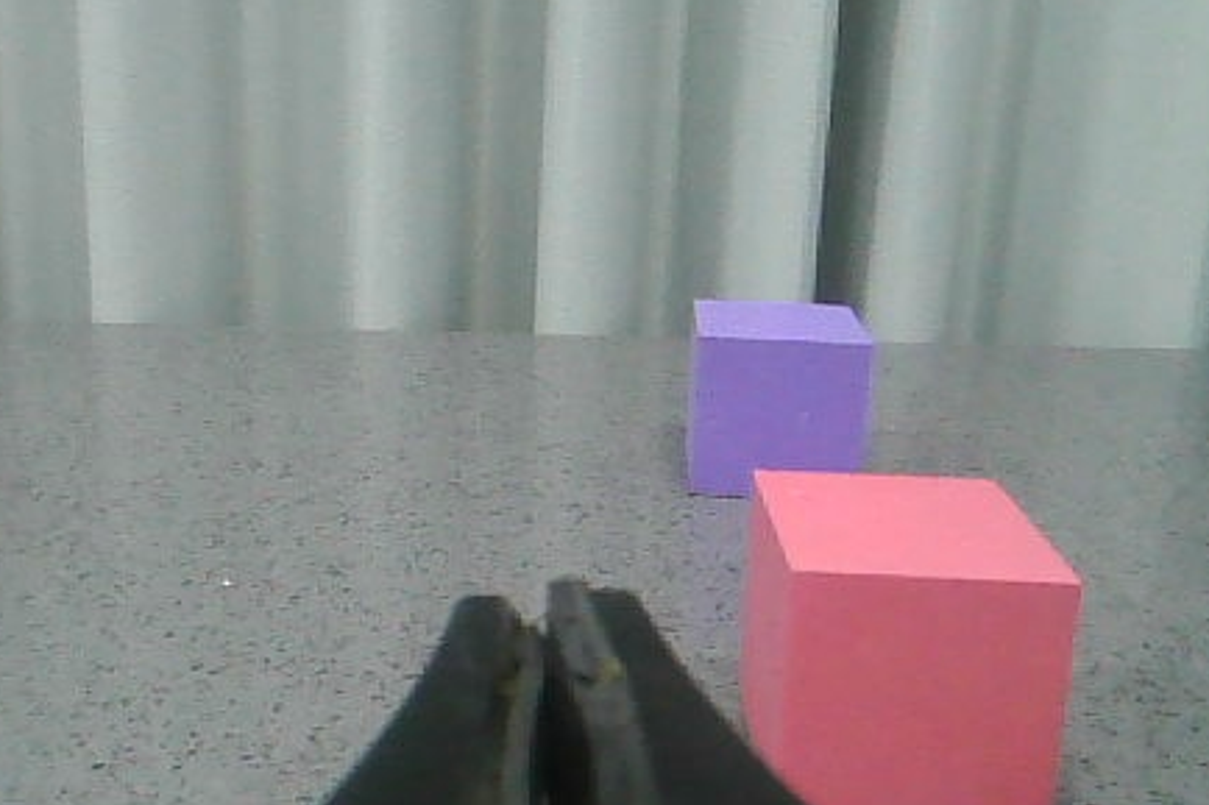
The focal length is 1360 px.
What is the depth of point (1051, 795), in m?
0.29
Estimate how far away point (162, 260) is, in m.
0.71
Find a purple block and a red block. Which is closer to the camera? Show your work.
Purple block: pixel (781, 396), depth ≈ 48.1 cm
Red block: pixel (901, 647), depth ≈ 28.7 cm
Depths: 28.7 < 48.1
Answer: red block
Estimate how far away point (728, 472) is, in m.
0.49
